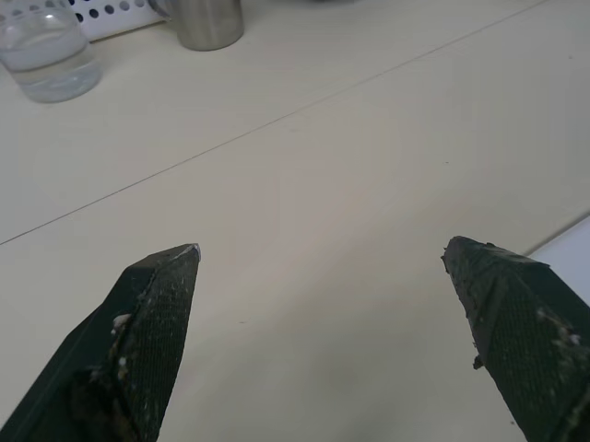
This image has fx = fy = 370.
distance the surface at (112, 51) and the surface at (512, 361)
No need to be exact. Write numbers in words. Sixteen inches.
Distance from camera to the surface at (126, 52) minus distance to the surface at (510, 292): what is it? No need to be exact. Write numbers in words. Eleven inches.
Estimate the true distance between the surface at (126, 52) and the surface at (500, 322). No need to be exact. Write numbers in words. Fifteen inches.
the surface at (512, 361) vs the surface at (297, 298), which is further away The surface at (297, 298).
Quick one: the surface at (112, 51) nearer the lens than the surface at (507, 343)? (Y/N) N.
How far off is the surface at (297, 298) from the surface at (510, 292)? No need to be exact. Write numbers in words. Four inches.
